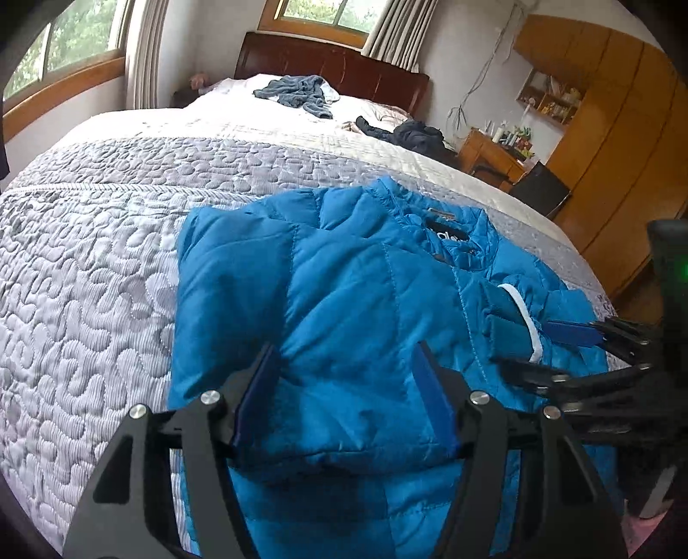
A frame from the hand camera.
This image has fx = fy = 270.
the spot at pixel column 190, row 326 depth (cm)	11
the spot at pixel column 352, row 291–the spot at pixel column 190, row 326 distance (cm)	9
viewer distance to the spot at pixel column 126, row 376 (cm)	11
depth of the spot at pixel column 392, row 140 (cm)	70
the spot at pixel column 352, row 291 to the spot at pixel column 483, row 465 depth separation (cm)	11
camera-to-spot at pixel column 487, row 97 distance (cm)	208
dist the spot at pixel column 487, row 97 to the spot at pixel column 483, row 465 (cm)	332
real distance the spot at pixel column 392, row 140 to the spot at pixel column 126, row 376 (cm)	81
